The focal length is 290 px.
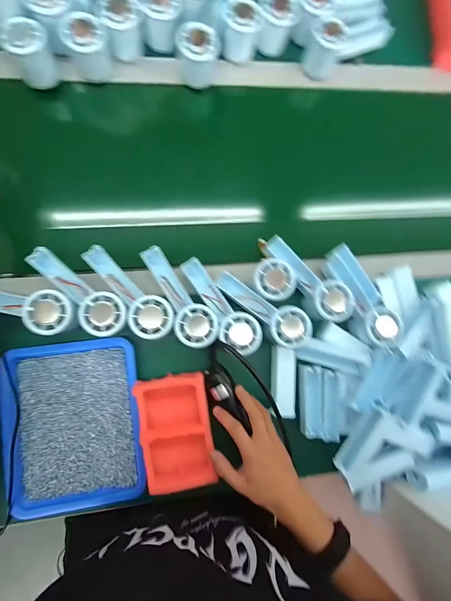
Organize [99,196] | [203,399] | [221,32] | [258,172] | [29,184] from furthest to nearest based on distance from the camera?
[258,172]
[99,196]
[29,184]
[221,32]
[203,399]

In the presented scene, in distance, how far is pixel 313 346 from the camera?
0.407 meters

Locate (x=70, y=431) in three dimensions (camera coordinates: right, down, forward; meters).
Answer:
(-0.215, 0.181, 0.391)

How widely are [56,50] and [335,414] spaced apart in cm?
67.2

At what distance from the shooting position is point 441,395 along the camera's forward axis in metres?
0.440

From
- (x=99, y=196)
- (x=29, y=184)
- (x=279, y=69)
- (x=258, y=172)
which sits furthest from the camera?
(x=258, y=172)

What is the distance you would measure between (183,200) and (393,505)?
0.853 meters

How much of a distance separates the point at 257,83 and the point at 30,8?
348 mm

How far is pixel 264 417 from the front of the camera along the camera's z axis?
383mm

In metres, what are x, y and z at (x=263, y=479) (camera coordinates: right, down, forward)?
(0.048, 0.228, 0.361)

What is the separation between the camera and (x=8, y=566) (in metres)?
0.409

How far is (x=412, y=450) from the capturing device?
408 mm

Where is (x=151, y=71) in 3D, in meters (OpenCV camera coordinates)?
(-0.122, -0.376, 0.486)

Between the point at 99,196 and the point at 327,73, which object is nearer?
the point at 327,73

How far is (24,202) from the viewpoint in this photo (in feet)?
2.010

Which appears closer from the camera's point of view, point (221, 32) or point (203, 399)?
point (203, 399)

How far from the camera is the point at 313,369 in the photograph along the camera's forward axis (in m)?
0.428

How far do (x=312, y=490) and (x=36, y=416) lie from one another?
55.4 cm

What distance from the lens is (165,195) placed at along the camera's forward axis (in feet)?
2.844

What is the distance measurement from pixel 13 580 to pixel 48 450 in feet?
0.721

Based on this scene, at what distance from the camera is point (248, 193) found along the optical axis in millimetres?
898

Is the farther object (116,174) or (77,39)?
(116,174)

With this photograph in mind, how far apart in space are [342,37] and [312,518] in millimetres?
703
